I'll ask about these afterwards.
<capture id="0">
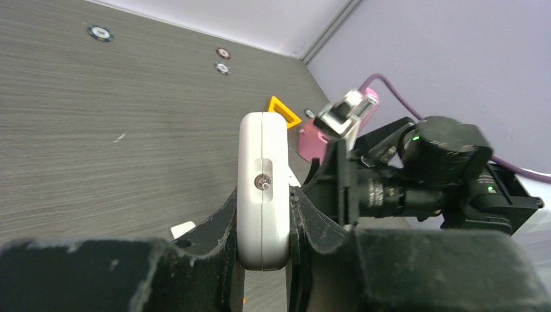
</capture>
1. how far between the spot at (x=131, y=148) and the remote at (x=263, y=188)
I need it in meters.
0.378m.
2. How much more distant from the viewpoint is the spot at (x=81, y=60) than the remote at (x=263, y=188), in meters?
0.351m.
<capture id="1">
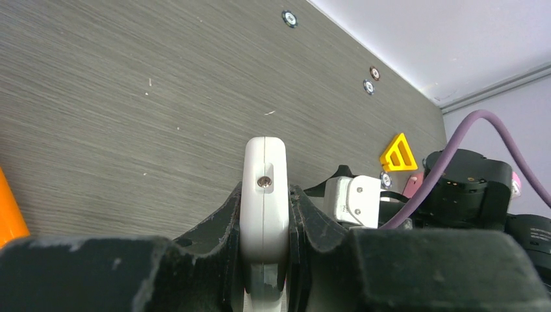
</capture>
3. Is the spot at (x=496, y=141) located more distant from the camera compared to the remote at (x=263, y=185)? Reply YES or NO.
YES.
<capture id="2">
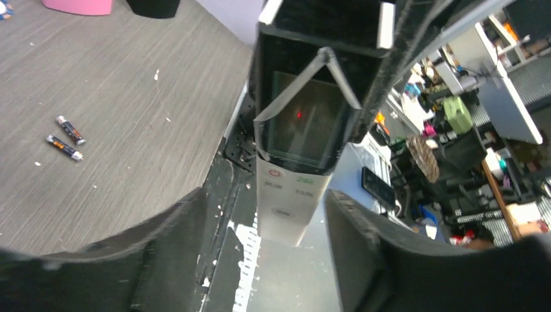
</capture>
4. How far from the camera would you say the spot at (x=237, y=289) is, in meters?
0.409m.
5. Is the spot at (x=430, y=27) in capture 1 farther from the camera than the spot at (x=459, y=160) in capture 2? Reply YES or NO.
NO.
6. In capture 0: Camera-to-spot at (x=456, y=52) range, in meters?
0.721m.
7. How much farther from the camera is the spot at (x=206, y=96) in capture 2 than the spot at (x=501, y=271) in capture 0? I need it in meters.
0.512m.
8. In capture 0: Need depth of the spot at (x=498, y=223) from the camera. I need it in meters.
0.282m.
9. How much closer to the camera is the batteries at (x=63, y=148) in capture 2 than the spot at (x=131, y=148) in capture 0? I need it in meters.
0.077m.
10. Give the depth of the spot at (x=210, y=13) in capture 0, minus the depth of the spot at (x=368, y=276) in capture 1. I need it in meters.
0.684m.
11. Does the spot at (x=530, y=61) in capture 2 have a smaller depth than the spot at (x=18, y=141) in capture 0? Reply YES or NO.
NO.
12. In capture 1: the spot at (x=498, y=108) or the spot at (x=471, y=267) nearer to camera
The spot at (x=471, y=267).
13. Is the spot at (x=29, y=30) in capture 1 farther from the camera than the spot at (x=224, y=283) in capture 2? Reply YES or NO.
NO.
